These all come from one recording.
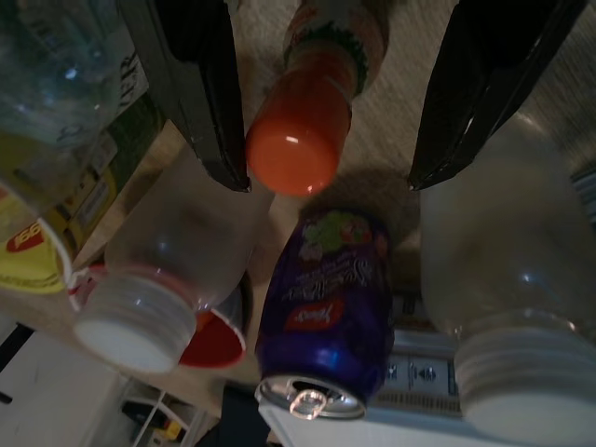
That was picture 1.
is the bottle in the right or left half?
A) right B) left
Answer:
A
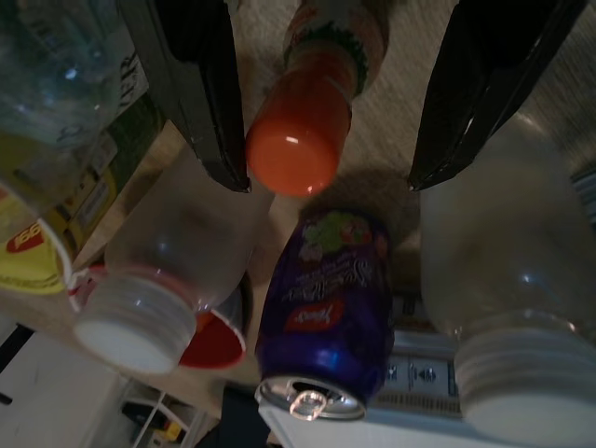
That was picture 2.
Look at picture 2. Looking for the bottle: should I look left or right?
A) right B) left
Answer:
A
